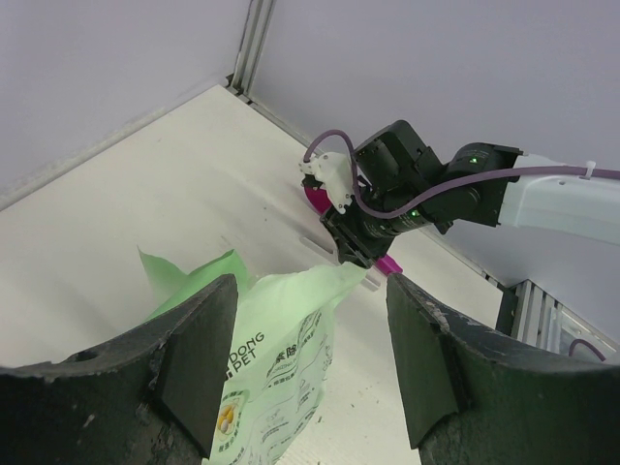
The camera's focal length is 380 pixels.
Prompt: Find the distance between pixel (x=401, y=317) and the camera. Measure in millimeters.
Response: roughly 121 mm

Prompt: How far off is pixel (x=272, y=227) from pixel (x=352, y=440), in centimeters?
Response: roughly 32.8 cm

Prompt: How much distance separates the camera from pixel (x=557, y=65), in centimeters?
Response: roughly 53.3 cm

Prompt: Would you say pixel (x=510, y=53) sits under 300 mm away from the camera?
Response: no

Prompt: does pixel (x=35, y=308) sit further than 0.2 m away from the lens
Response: yes

